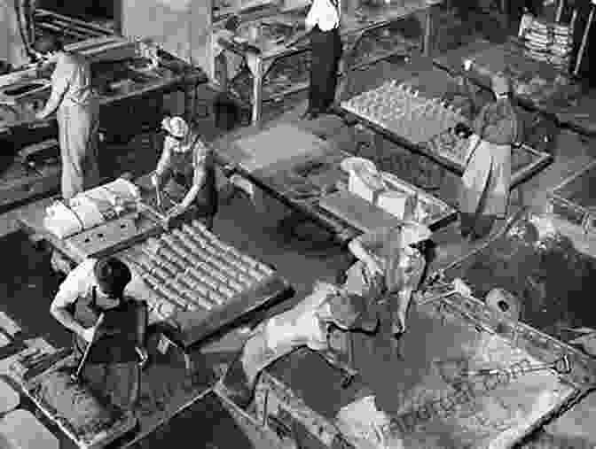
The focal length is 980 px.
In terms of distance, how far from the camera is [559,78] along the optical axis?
10703 mm

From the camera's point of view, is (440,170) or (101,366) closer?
(101,366)

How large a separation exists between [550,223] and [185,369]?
317 cm

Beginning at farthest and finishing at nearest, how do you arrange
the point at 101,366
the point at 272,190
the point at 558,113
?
1. the point at 558,113
2. the point at 272,190
3. the point at 101,366

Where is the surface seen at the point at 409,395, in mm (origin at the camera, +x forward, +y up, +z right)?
(6551, -1144, 744)

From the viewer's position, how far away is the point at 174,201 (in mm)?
7797

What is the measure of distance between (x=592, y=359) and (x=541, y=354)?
352 mm

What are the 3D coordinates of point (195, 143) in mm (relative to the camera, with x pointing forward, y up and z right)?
(7750, 638, -810)

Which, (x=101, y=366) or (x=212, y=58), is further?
(x=212, y=58)

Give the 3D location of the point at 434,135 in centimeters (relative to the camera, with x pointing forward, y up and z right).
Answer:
(934, 85, 130)

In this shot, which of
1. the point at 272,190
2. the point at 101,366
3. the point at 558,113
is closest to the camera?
the point at 101,366

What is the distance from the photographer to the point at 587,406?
6414 mm

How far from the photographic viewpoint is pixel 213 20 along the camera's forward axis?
1020 cm

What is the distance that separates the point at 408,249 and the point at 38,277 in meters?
3.09

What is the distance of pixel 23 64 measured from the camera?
10.0m

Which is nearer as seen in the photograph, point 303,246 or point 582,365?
point 582,365

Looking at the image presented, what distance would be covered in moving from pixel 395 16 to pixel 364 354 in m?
5.36

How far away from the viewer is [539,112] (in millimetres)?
10078

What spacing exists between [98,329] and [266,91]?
4664 millimetres

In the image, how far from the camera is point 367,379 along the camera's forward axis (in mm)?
6637

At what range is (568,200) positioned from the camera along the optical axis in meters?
8.09

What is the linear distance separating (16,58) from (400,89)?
3961 millimetres

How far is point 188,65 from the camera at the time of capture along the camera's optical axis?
31.7 ft
